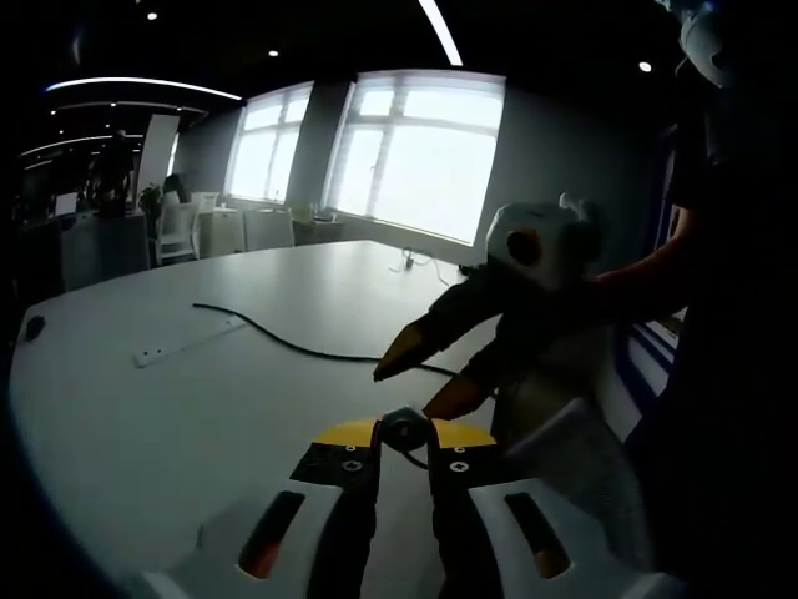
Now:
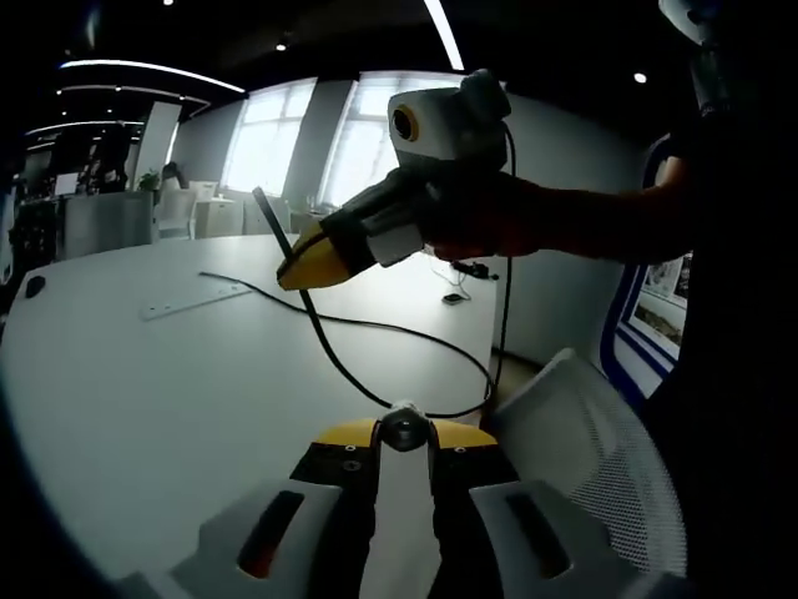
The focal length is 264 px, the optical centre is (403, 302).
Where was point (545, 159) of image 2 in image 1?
[551, 154]
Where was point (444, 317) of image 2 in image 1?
hidden
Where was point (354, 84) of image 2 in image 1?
[352, 85]
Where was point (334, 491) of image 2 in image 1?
on the gripper
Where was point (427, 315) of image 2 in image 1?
hidden
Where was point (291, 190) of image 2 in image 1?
[293, 196]
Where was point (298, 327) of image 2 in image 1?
[293, 363]
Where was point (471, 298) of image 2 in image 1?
hidden
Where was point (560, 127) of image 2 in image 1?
[565, 121]
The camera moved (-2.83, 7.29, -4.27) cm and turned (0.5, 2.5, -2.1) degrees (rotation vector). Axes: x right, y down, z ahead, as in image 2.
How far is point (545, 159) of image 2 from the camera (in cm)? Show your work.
Match in image 1: (551, 154)
Lens distortion: too large to triangulate
Depth by eye ≈ 183.0 cm
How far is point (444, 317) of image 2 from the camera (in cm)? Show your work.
Match in image 1: hidden, so can't triangulate
Depth by eye ≈ 78.3 cm
